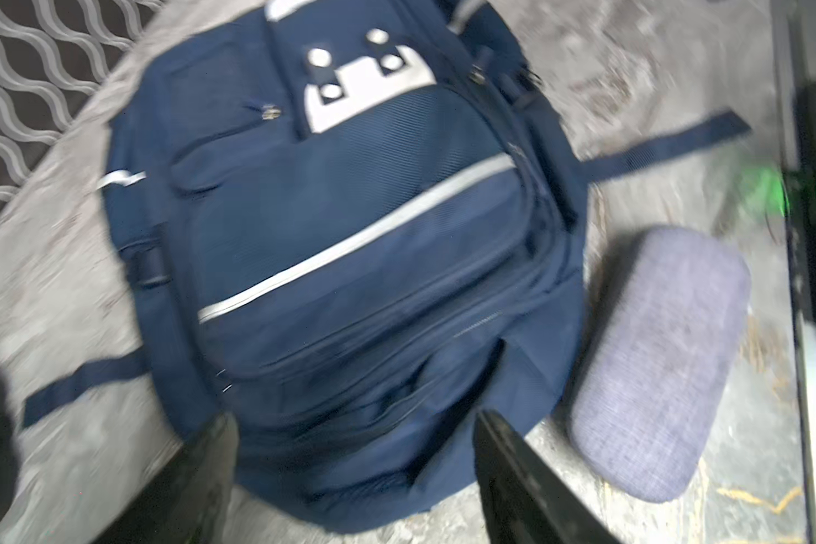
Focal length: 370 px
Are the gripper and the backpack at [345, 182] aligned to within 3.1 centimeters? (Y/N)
Y
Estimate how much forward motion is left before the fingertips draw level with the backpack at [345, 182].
18.9 centimeters
